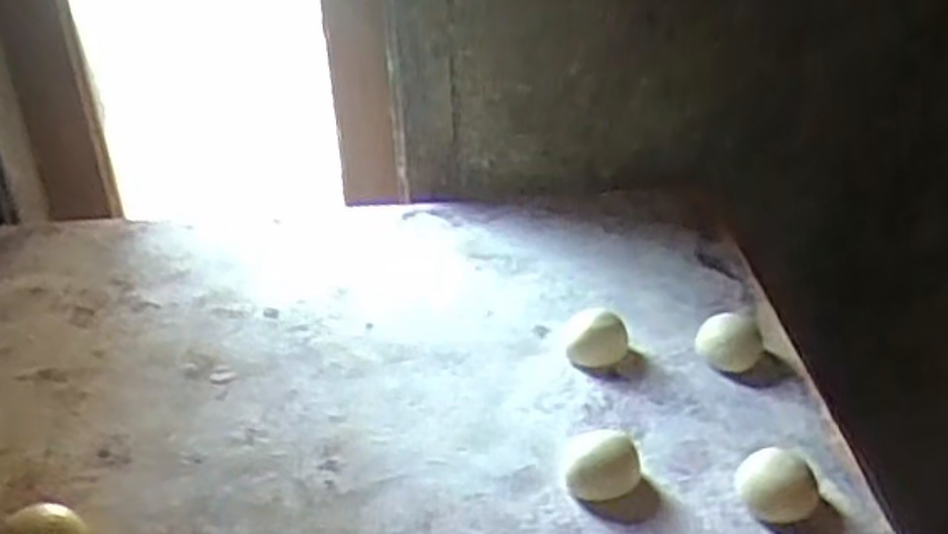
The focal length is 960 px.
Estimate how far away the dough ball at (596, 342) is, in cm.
62.9
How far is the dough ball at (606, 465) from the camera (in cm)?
53.1
